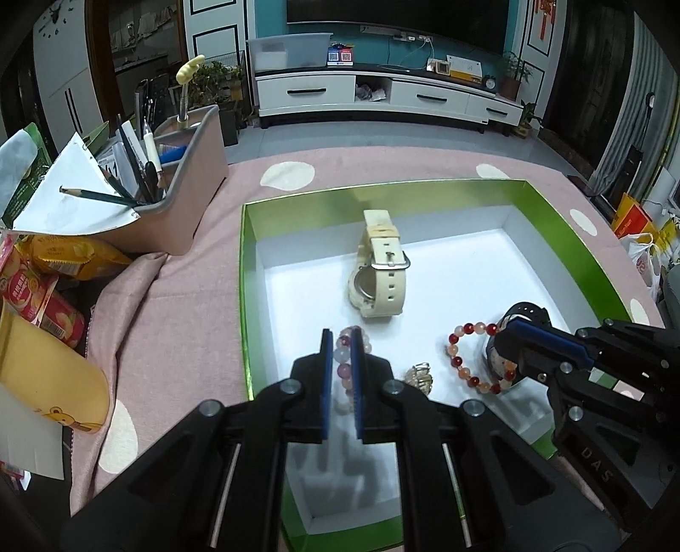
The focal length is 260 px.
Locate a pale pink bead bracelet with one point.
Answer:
[345, 361]

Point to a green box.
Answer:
(565, 237)

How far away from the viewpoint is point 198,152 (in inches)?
9.10

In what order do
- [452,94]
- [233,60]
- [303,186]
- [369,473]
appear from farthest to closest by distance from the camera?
[452,94] > [233,60] > [303,186] > [369,473]

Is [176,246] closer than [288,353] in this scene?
No

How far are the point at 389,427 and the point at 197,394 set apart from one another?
15.3 cm

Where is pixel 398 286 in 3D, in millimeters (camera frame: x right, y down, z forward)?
(36, 10, 156)

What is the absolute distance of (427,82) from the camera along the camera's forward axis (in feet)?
4.33

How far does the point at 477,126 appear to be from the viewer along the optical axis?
162.6cm

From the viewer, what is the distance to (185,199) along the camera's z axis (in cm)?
22.1

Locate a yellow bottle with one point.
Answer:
(46, 373)

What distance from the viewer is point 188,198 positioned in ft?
0.74

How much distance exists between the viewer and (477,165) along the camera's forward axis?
1.211ft

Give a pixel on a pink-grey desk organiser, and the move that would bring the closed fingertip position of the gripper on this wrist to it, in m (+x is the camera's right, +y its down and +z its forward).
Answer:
[187, 187], offset (-0.153, -0.117, 0.090)

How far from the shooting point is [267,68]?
3.805 ft

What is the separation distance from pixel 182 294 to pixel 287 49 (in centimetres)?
158.0

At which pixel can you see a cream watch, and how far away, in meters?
(380, 271), 0.154 meters

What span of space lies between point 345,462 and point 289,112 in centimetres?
171.0

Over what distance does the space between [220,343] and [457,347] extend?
180mm

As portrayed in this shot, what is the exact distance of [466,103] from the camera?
4.732 feet

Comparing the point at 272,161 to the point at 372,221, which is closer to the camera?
the point at 372,221

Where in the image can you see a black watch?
(527, 312)

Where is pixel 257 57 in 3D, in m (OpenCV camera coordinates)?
(-0.476, -1.234, 1.084)
